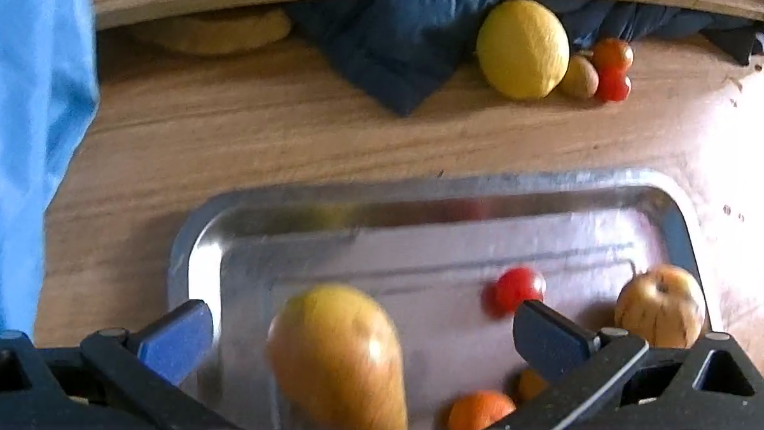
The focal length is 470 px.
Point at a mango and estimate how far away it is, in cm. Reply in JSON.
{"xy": [337, 353], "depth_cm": 16.9}
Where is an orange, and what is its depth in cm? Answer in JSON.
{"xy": [477, 411], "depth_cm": 18.7}
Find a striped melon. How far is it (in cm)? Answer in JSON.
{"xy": [658, 306], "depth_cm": 19.7}
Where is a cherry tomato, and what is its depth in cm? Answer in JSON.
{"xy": [515, 288], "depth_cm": 22.0}
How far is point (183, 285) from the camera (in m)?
0.206
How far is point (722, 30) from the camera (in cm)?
34.1
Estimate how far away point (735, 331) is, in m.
0.236
